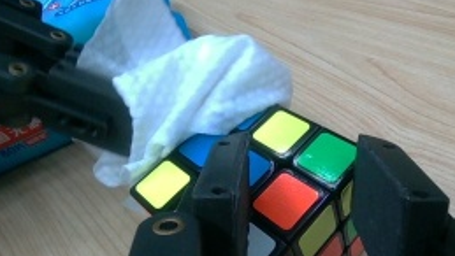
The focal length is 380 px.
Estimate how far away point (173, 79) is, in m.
0.12
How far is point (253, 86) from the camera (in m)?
0.12
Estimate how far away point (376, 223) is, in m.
0.08
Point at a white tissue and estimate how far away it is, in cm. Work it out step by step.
Location: (194, 85)
Edges: (119, 184), (210, 35)
Size in pixels = √((210 − 119)² + (184 − 35)²) = 175 px
Physical size ≈ 6.2 cm
Distance from the camera = focal length × physical size / size in pixels = 380 × 6.2 / 175 = 13.5 cm
